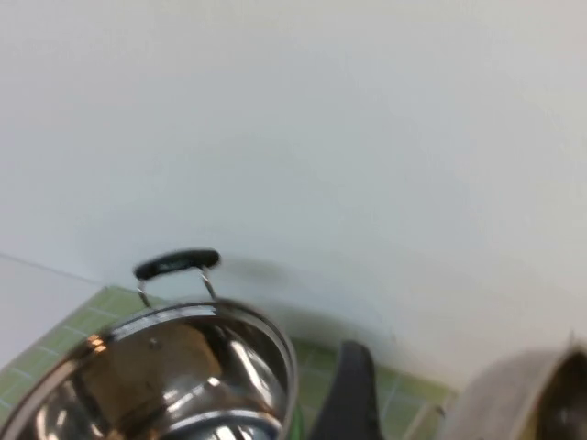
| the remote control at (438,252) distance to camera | Remote control not found |
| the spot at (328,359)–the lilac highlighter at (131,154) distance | No lilac highlighter visible |
